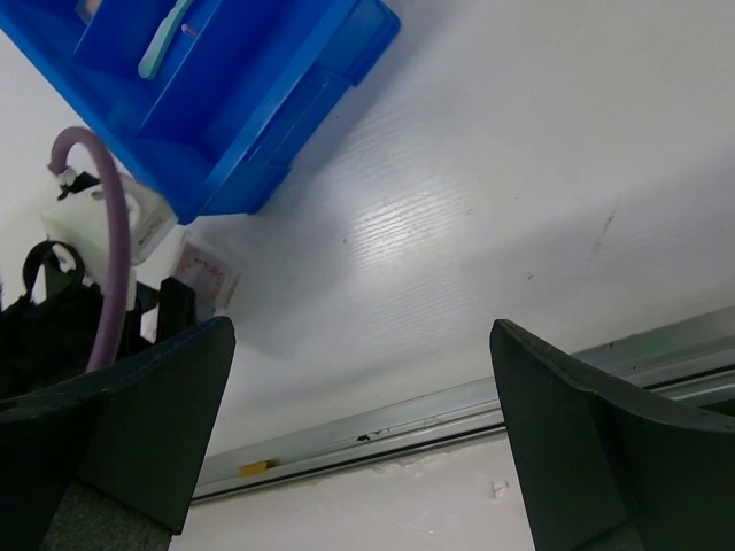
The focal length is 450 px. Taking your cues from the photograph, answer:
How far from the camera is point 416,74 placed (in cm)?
32.0

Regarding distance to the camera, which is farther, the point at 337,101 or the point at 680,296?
the point at 337,101

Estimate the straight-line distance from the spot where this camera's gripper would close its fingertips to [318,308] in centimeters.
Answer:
22.6

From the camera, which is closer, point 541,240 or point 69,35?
point 541,240

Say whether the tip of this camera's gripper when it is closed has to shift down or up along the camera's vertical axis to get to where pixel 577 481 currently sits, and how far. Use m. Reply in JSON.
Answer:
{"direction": "down", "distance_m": 0.021}

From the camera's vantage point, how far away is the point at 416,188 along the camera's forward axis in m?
0.33

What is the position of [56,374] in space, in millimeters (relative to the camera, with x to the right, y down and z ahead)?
(-177, 56, 245)

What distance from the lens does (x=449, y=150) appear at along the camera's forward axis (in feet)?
1.05

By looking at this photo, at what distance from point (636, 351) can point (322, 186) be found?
0.26 m

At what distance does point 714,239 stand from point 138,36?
44.7 cm

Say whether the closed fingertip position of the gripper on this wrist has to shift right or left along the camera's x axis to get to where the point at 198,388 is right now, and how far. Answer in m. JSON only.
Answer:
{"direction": "left", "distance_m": 0.043}

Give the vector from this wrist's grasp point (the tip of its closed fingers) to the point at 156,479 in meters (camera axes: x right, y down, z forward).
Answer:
(-0.044, 0.028, -0.048)

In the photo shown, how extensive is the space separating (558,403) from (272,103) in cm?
24.1

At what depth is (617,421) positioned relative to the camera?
72 millimetres

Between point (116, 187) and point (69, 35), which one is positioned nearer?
point (116, 187)

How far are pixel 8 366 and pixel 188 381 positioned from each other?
0.18m

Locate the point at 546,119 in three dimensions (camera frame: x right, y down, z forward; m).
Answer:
(0.112, -0.101, 0.298)

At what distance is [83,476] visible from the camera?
2.99 inches

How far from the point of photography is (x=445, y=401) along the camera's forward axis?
0.35 m

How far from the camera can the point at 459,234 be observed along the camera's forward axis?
1.069 feet

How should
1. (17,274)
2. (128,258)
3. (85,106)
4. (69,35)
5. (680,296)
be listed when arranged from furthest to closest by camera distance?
(17,274) > (69,35) > (85,106) > (680,296) > (128,258)

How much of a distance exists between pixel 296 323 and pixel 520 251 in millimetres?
188

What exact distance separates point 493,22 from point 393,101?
0.08 m

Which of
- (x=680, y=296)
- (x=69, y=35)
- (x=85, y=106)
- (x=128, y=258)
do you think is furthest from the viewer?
(x=69, y=35)

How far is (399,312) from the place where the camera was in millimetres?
349

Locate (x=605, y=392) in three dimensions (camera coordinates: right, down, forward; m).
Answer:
(0.044, 0.023, 0.085)

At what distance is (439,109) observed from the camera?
1.045 feet
